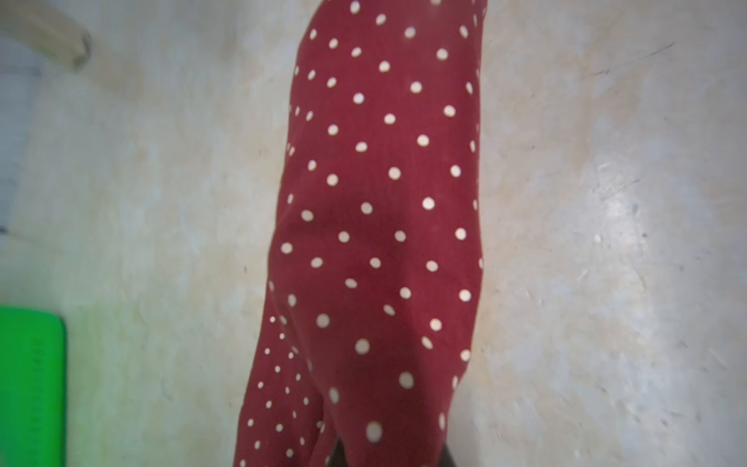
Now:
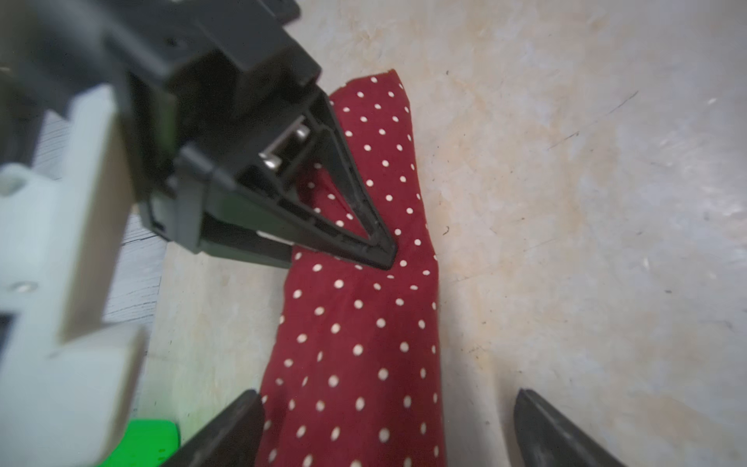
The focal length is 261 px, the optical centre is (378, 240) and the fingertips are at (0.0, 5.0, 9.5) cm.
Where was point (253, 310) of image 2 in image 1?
[185, 196]
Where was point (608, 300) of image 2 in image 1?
[593, 236]
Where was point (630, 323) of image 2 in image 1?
[606, 258]
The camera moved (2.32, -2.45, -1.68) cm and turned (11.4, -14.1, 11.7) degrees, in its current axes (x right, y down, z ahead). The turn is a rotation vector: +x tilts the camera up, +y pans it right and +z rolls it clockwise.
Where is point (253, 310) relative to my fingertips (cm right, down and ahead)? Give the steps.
Match in image 1: (185, 196)
Lens distortion: small, but non-square pixels can throw off triangulation
Depth by eye ≈ 24.0 cm
Right of the camera ≈ -11.5 cm
Down from the camera ≈ 6.0 cm
From the fingertips = (right, down, depth) - fingertips = (-11.5, 6.0, 24.0) - (0.0, 5.0, 9.5) = (-11.5, 1.0, 14.5) cm
Between the fingers? no
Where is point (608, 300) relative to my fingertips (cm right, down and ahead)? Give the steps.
Match in image 1: (593, 236)
Lens distortion: small
Corrected for the turn = (593, 236) rotated by (-11.4, 14.1, -11.7) degrees = (729, 230)
Disparity in x = 729 - 608 = 121 px
Pixels from centre = 729 - 378 = 351 px
Depth = (focal length · move right - pixels from centre · move ahead) / disparity = (261 · 2.32 - 351 · (-1.68)) / 121 = (605.52 - (-589.68)) / 121 = 1195.2 / 121 = 9.9 cm
Right of the camera ≈ 8.8 cm
Down from the camera ≈ 2.1 cm
From the fingertips = (right, down, depth) - fingertips = (8.8, 2.1, 9.9) - (0.0, 5.0, 9.5) = (8.8, -2.9, 0.4) cm
Between the fingers? no
